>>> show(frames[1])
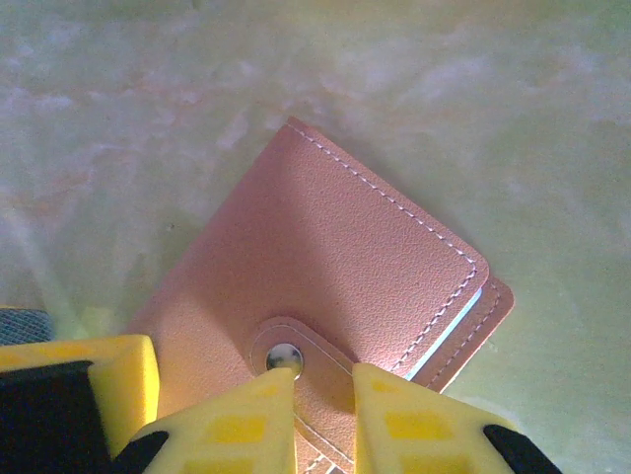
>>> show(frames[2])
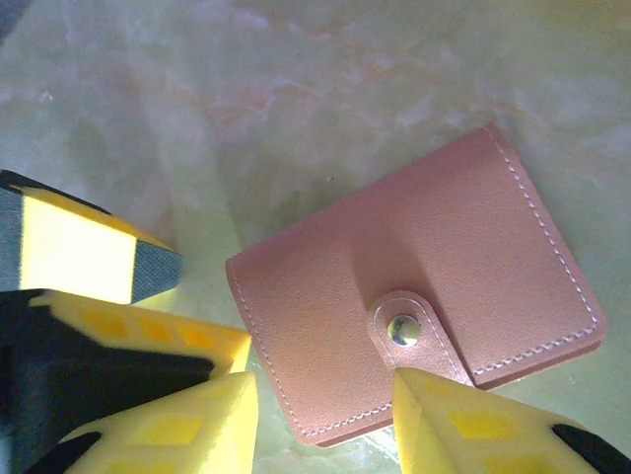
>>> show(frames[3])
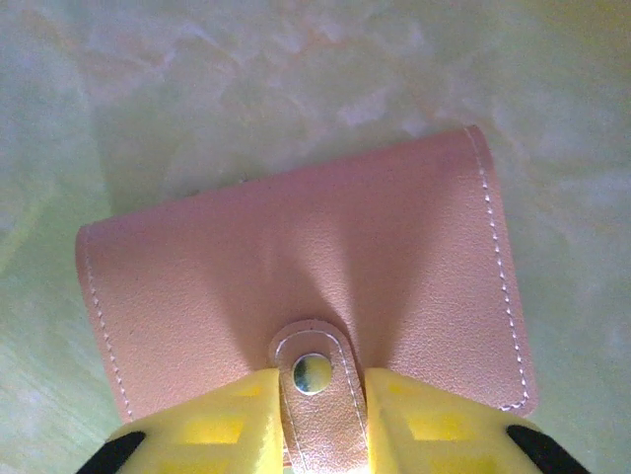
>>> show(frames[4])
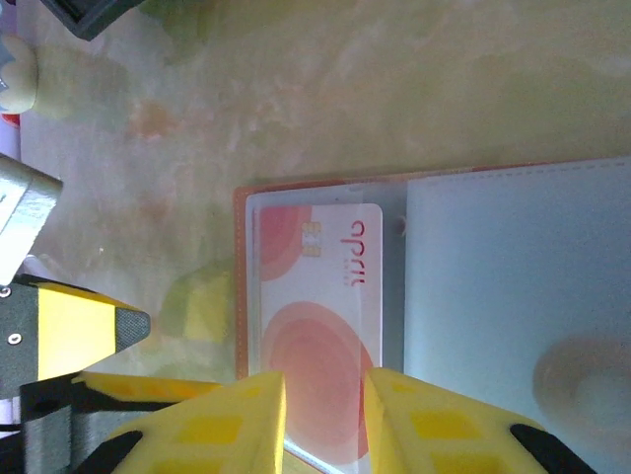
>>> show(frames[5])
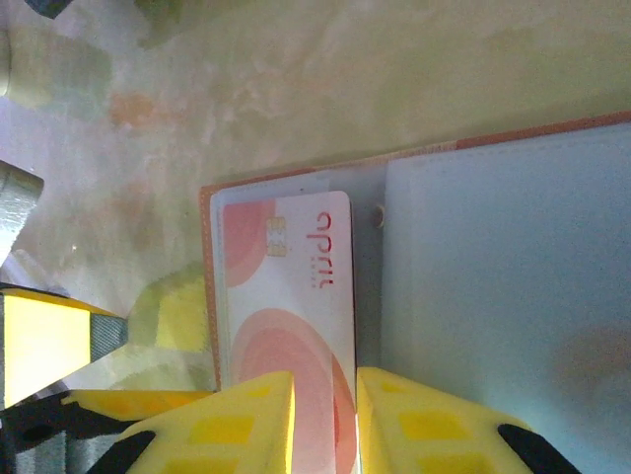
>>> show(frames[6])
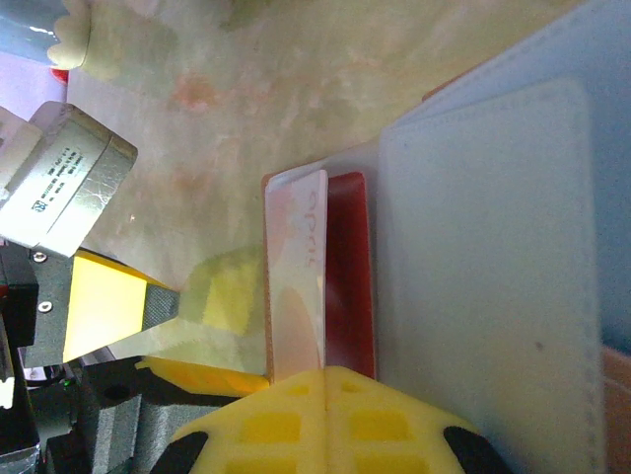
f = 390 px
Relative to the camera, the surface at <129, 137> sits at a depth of 30.1 cm.
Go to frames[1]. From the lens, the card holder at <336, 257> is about 10.0 cm away.
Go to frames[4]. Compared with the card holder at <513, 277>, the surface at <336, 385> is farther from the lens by 3.5 cm.
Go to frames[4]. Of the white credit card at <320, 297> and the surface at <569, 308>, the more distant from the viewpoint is the white credit card at <320, 297>.
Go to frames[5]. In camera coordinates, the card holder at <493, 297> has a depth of 7.7 cm.
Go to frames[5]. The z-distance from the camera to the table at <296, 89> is 12.1 cm.
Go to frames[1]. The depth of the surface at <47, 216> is 14.7 cm.
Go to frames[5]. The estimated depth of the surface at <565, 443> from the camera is 6.9 cm.
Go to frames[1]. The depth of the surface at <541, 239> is 10.4 cm.
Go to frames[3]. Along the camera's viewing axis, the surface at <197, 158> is 11.3 cm out.
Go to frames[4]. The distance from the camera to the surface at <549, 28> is 8.9 cm.
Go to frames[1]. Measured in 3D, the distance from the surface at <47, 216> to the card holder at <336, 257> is 11.9 cm.
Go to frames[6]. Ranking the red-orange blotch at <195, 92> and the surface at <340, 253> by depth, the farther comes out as the red-orange blotch at <195, 92>.
